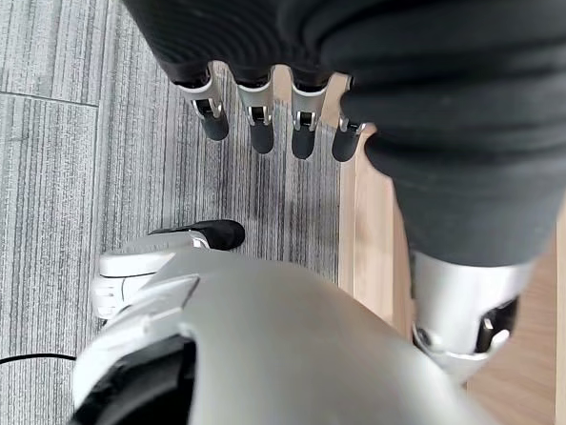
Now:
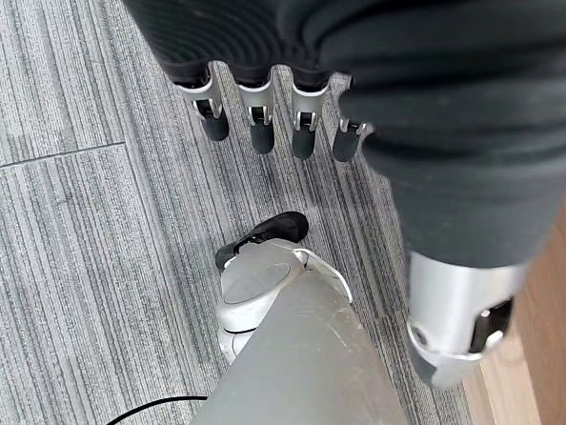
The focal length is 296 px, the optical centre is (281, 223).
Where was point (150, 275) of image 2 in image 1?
[77, 234]
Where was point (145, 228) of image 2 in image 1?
[88, 189]
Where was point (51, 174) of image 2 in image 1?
[16, 111]
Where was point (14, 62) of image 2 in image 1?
[20, 1]
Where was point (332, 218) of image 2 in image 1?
[267, 235]
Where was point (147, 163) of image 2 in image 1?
[112, 131]
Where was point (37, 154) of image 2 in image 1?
[9, 89]
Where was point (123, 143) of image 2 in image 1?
[96, 107]
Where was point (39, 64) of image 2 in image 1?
[43, 12]
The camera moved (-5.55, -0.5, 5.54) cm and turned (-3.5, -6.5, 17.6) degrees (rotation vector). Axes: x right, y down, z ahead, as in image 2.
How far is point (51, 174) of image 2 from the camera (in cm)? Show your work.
Same point in image 1: (16, 111)
Lens distortion: small
Without the rotation = (16, 111) rotated by (3.5, 6.5, -17.6) degrees = (46, 176)
Shift in x = 46 - 51 = -5 px, too small to triangulate
Estimated depth ~ 48.9 cm
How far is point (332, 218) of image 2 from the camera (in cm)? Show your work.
Same point in image 1: (267, 235)
Lens distortion: small
Without the rotation = (267, 235) rotated by (3.5, 6.5, -17.6) degrees = (302, 216)
Shift in x = 302 - 332 = -30 px
Pixels from centre = 302 - 281 = 21 px
Depth = (focal length * move right - pixels from centre * move ahead) / shift = (296 * (-5.55) - 21 * 5.54) / (-30) = (-1642.8 - 116.34) / (-30) = -1759.14 / (-30) = 58.6 cm
